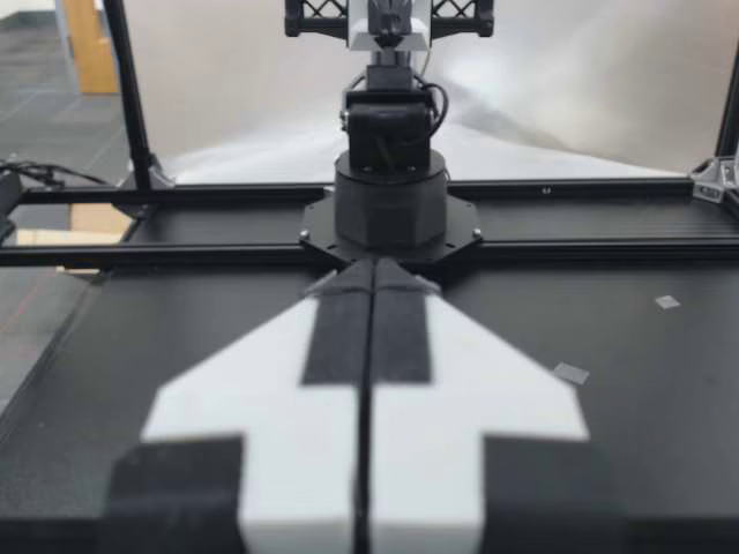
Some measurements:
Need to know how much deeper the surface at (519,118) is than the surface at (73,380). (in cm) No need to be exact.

44

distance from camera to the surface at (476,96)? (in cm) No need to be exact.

104

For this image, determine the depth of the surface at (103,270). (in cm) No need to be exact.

78

